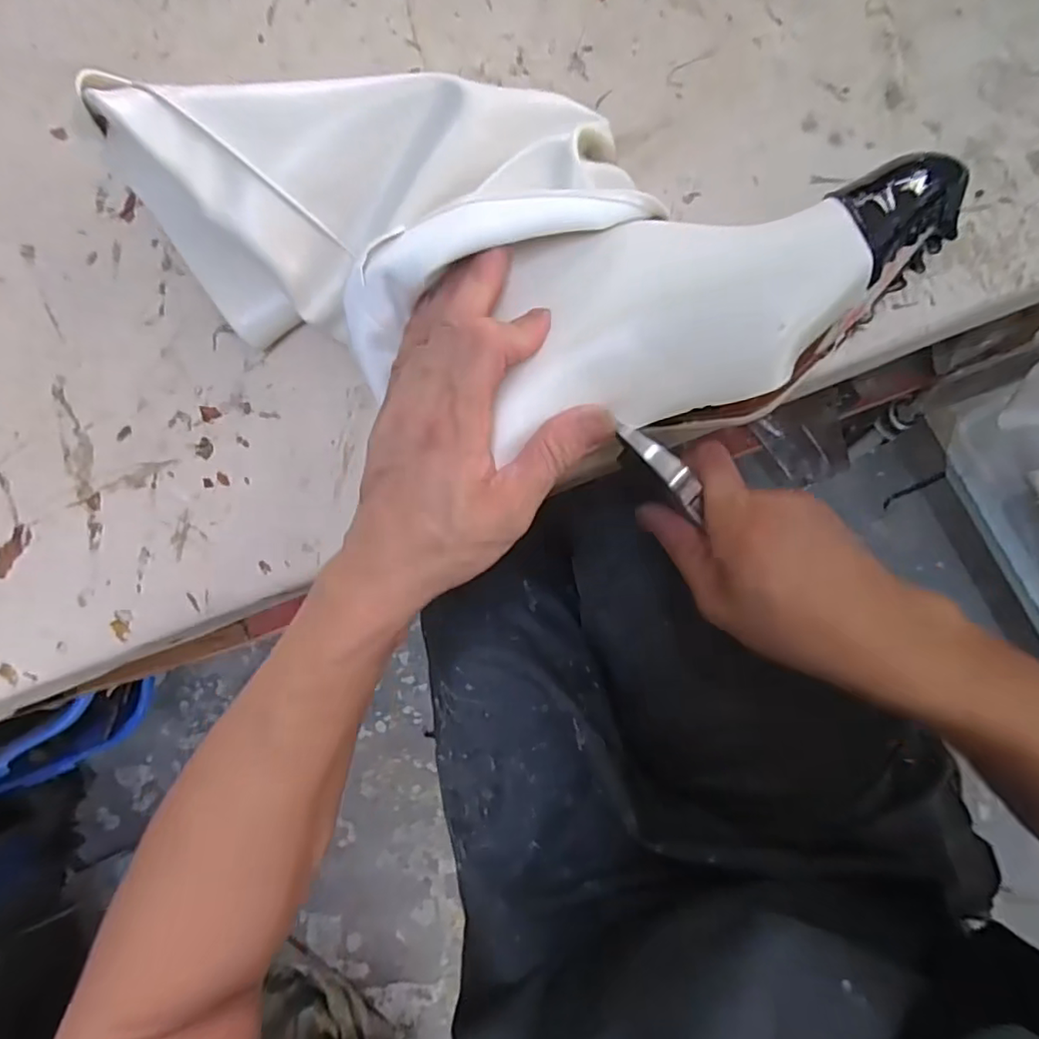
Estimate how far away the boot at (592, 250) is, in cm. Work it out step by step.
Endpoints: (79, 86), (959, 229)
Physical span ≈ 43.4 cm
Apparent span = √((959 − 79)² + (229 − 86)²) = 892 px
Focal length ≈ 590 px
Depth = focal length × physical span ÷ apparent span = 590 × 43.4 ÷ 892 = 28.7 cm
